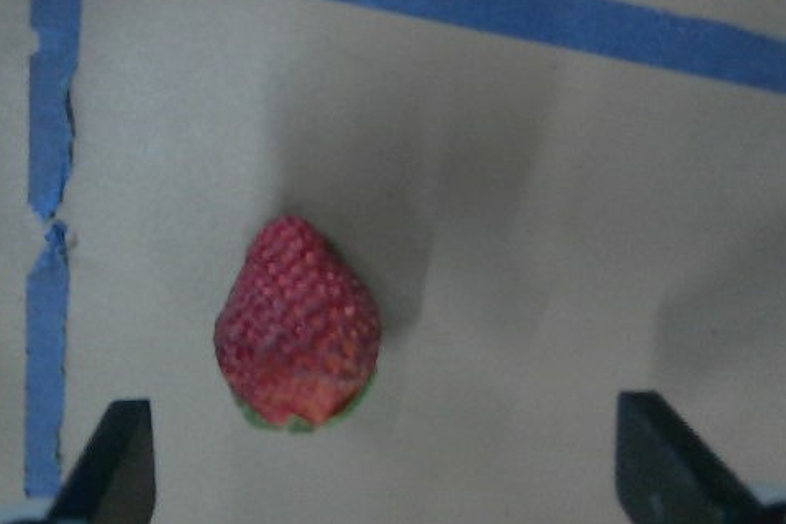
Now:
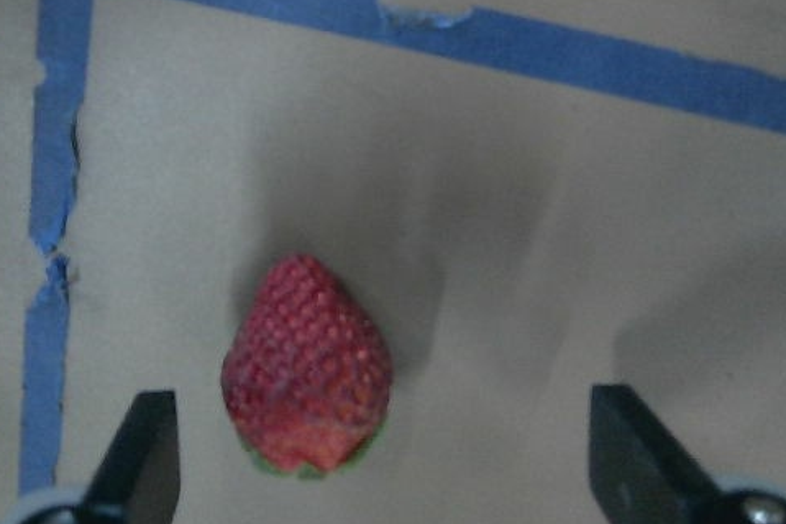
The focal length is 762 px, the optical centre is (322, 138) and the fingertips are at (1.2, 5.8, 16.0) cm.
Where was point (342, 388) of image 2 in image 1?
[329, 343]
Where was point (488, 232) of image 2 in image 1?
[473, 191]
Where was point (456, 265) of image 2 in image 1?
[444, 224]
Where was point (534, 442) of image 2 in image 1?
[523, 400]
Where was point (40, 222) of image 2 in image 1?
[38, 189]
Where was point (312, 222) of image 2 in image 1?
[301, 184]
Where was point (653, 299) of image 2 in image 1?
[640, 259]
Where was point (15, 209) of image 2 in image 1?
[14, 176]
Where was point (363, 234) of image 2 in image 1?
[351, 195]
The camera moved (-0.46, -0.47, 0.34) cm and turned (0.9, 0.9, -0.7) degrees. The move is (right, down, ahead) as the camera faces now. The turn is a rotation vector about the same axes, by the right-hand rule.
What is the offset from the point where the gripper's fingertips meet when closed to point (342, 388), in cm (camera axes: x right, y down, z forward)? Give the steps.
Match in image 1: (329, 343)
Lens distortion: small
Without the rotation = (329, 343) rotated by (-0.9, -0.9, 0.7) degrees = (314, 356)
Shift in y = 356 - 388 = -32 px
Pixels from centre = 356 - 138 = 218 px
Depth = (focal length * move down - pixels from centre * move ahead) / shift = (762 * (-0.47) - 218 * 0.34) / (-32) = (-358.14 - 74.12) / (-32) = -432.26 / (-32) = 13.5 cm
Right of the camera = (x - centre x) * depth / focal length = (342 - 322) * 13.5 / 762 = 0.4 cm
Down from the camera = (y - centre y) * depth / focal length = (388 - 138) * 13.5 / 762 = 4.4 cm
Offset = (right, down, depth) - fingertips = (0.4, 4.4, 13.5) - (1.2, 5.8, 16.0) = (-0.8, -1.4, -2.5) cm
Between the fingers? maybe
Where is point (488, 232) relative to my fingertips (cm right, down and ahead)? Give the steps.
Match in image 1: (473, 191)
Lens distortion: small
Without the rotation = (473, 191) rotated by (-0.9, -0.9, 0.7) degrees = (460, 205)
Shift in x = 460 - 488 = -28 px
Pixels from centre = 460 - 322 = 138 px
Depth = (focal length * move right - pixels from centre * move ahead) / shift = (762 * (-0.46) - 138 * 0.34) / (-28) = (-350.52 - 46.92) / (-28) = -397.44 / (-28) = 14.2 cm
Right of the camera = (x - centre x) * depth / focal length = (488 - 322) * 14.2 / 762 = 3.1 cm
Down from the camera = (y - centre y) * depth / focal length = (232 - 138) * 14.2 / 762 = 1.8 cm
Offset = (right, down, depth) - fingertips = (3.1, 1.8, 14.2) - (1.2, 5.8, 16.0) = (1.9, -4.0, -1.8) cm
Between the fingers? no
